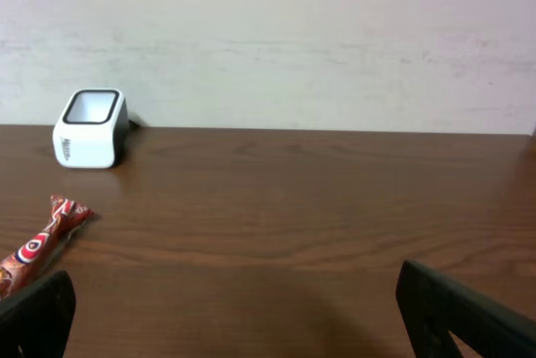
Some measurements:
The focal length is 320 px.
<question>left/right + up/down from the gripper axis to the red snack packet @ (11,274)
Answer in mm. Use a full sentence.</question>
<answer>The alignment correction needed for the red snack packet @ (11,274) in the end effector's frame is 181 millimetres left and 113 millimetres down.</answer>
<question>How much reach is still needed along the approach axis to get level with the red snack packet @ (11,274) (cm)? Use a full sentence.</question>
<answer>The axial distance from the jaws to the red snack packet @ (11,274) is 13.5 centimetres.</answer>
